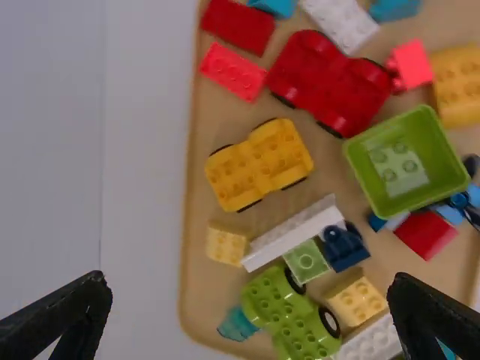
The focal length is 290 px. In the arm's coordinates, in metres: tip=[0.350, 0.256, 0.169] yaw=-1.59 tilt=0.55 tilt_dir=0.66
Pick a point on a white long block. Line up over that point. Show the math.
White long block: pixel (292, 232)
Going straight down, the gripper lands at: (314, 219)
Error right in the image ≈ -0.018 m
Error up in the image ≈ -0.011 m
Image right, in the arm's axes = (cos(yaw), sin(yaw)) = (cos(-1.59), sin(-1.59)) = (-0.019, -1.000)
Image up, in the arm's axes = (-sin(yaw), cos(yaw)) = (1.000, -0.019)
Move = error right × image right + error up × image up = -0.018 × (-0.019, -1.000) + (-0.011) × (1.000, -0.019) = (-0.011, 0.018) m
New position = tip + move = (0.350, 0.256) + (-0.011, 0.018) = (0.339, 0.274) m
Distance to move = √((-0.011)² + 0.018²) = 0.021 m
Lined up before the move (within 0.02 m)? 0.021 ≥ 0.02, so no
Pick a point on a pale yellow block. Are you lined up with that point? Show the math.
Pale yellow block: pixel (226, 244)
Going straight down, the gripper lands at: (314, 219)
Error right in the image ≈ -0.088 m
Error up in the image ≈ -0.033 m
Image right, in the arm's axes = (cos(yaw), sin(yaw)) = (cos(-1.59), sin(-1.59)) = (-0.019, -1.000)
Image up, in the arm's axes = (-sin(yaw), cos(yaw)) = (1.000, -0.019)
Move = error right × image right + error up × image up = -0.088 × (-0.019, -1.000) + (-0.033) × (1.000, -0.019) = (-0.031, 0.089) m
New position = tip + move = (0.350, 0.256) + (-0.031, 0.089) = (0.319, 0.345) m
Distance to move = √((-0.031)² + 0.089²) = 0.094 m
Lined up (within 0.02 m)? 0.094 ≥ 0.02, so no
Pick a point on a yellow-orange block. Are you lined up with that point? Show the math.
Yellow-orange block: pixel (457, 83)
Going straight down, the gripper lands at: (314, 219)
Error right in the image ≈ 0.102 m
Error up in the image ≈ 0.102 m
Image right, in the arm's axes = (cos(yaw), sin(yaw)) = (cos(-1.59), sin(-1.59)) = (-0.019, -1.000)
Image up, in the arm's axes = (-sin(yaw), cos(yaw)) = (1.000, -0.019)
Move = error right × image right + error up × image up = 0.102 × (-0.019, -1.000) + 0.102 × (1.000, -0.019) = (0.100, -0.104) m
New position = tip + move = (0.350, 0.256) + (0.100, -0.104) = (0.450, 0.152) m
Distance to move = √(0.100² + (-0.104)²) = 0.144 m
Lined up (within 0.02 m)? 0.144 ≥ 0.02, so no
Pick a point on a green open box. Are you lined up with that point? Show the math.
Green open box: pixel (405, 160)
Going straight down, the gripper lands at: (314, 219)
Error right in the image ≈ 0.067 m
Error up in the image ≈ 0.045 m
Image right, in the arm's axes = (cos(yaw), sin(yaw)) = (cos(-1.59), sin(-1.59)) = (-0.019, -1.000)
Image up, in the arm's axes = (-sin(yaw), cos(yaw)) = (1.000, -0.019)
Move = error right × image right + error up × image up = 0.067 × (-0.019, -1.000) + 0.045 × (1.000, -0.019) = (0.044, -0.068) m
New position = tip + move = (0.350, 0.256) + (0.044, -0.068) = (0.394, 0.188) m
Distance to move = √(0.044² + (-0.068)²) = 0.081 m
Lined up (within 0.02 m)? 0.081 ≥ 0.02, so no
